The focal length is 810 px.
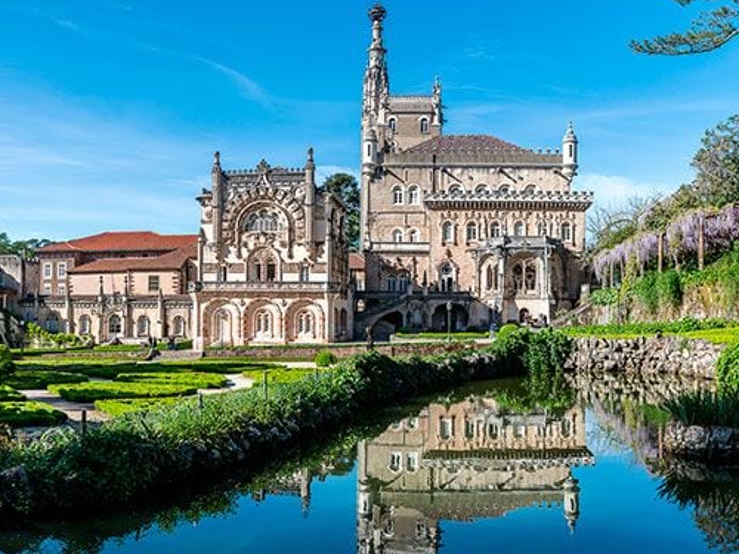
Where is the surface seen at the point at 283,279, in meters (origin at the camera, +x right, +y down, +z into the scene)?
(-4.97, 0.19, 47.76)

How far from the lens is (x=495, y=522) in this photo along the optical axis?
9.81 m

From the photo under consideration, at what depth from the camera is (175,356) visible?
39774mm

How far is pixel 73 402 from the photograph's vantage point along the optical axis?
20.0 metres

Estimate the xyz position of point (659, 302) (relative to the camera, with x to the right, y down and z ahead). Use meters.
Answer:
(13.51, 1.16, 36.86)

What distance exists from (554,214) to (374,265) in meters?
13.3

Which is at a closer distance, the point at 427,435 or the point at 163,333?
the point at 427,435

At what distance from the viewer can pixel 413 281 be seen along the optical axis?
57.8 metres

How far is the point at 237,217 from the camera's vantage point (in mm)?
48760

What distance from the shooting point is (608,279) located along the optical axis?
49027mm

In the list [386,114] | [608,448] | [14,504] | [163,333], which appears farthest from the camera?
[386,114]

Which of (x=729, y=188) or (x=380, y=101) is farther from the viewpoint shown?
(x=380, y=101)

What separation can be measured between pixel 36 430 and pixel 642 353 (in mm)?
21924

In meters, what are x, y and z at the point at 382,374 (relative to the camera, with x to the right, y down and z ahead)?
(0.37, 2.74, 22.77)

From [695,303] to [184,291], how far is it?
3433cm

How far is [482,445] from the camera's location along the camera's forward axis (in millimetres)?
15427

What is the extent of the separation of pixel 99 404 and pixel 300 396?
14.4ft

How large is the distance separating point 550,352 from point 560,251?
22936mm

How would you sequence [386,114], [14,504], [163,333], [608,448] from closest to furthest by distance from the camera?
[14,504]
[608,448]
[163,333]
[386,114]

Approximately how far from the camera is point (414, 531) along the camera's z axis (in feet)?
31.3

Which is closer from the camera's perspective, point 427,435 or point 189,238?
point 427,435

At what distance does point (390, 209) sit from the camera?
60914 mm

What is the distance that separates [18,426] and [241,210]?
34.3m
